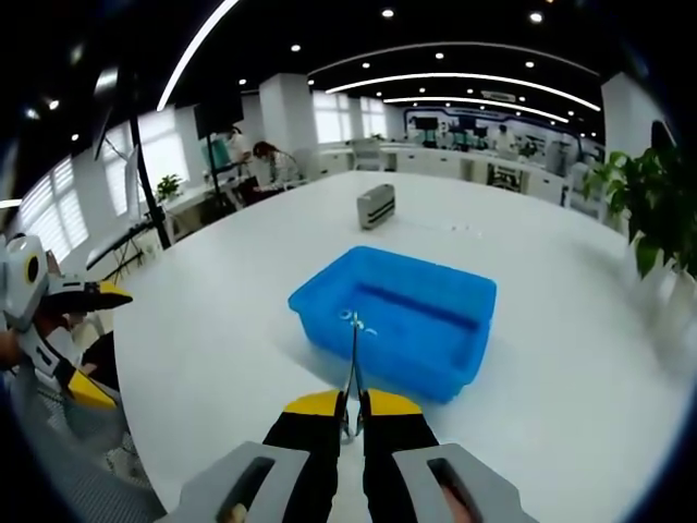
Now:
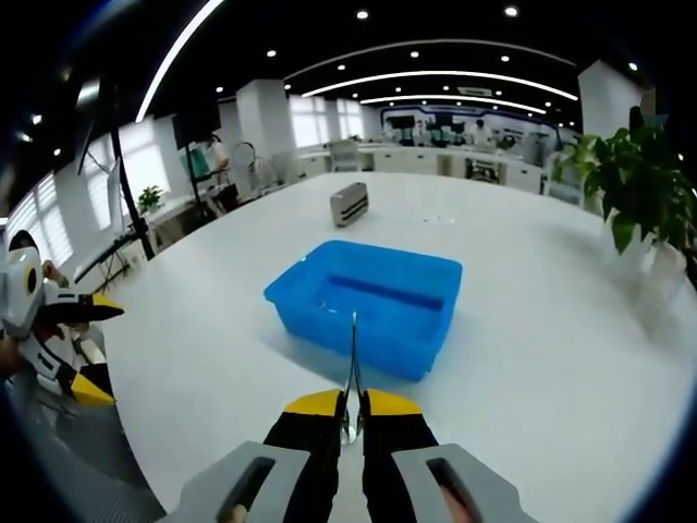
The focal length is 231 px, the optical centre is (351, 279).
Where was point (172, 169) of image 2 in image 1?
[192, 158]
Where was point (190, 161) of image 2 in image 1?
[210, 152]
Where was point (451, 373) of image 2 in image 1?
[477, 396]
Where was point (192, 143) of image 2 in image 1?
[213, 134]
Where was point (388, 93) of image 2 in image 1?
[412, 93]
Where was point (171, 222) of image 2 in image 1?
[189, 212]
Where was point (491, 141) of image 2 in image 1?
[514, 147]
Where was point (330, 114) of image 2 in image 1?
[353, 112]
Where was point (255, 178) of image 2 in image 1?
[276, 171]
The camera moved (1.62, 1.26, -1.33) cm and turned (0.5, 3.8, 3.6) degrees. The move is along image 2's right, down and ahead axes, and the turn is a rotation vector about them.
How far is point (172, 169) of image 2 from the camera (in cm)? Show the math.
Same point in image 1: (192, 158)
Lens distortion: too large to triangulate
Depth by eye ~ 294.8 cm
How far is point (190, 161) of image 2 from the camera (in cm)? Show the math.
Same point in image 1: (210, 152)
Lens distortion: too large to triangulate
Depth by eye ~ 128.8 cm
